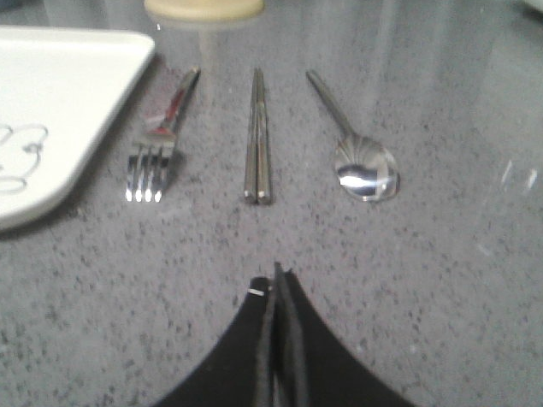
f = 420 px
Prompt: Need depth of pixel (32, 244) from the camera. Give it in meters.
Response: 0.189 meters.

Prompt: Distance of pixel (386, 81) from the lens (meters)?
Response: 0.359 meters.

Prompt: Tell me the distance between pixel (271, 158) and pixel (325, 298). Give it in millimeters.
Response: 108 millimeters.

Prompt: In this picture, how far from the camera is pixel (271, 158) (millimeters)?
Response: 255 millimeters.

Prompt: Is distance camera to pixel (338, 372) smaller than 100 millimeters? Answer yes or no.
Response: Yes.

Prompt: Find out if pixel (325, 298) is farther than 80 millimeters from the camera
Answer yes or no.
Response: Yes.

